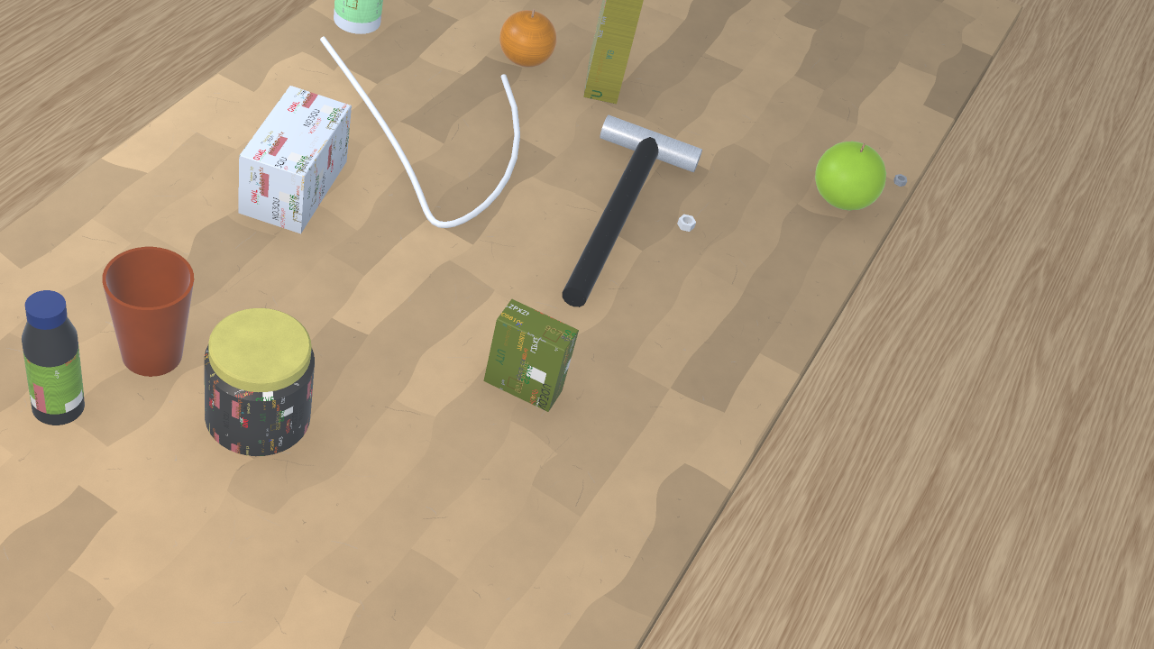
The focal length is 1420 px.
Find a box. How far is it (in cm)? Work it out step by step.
Location: (530, 354)
Edges: (493, 338), (566, 372)
Size in pixels = √((566 − 493)² + (372 − 338)²) = 81 px
Physical size ≈ 7.2 cm
Depth = focal length × physical size / size in pixels = 1420 × 7.2 / 81 = 126.2 cm
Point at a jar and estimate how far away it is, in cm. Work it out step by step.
Location: (258, 381)
Edges: (259, 308), (259, 455)
Size in pixels = 455 − 308 = 147 px
Physical size ≈ 12.3 cm
Depth = focal length × physical size / size in pixels = 1420 × 12.3 / 147 = 118.8 cm
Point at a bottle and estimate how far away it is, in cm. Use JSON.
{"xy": [52, 360], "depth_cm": 112.2}
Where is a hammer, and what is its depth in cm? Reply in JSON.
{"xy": [624, 196], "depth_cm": 146.9}
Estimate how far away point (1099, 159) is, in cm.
277.5
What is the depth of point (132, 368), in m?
1.227
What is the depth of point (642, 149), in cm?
152.8
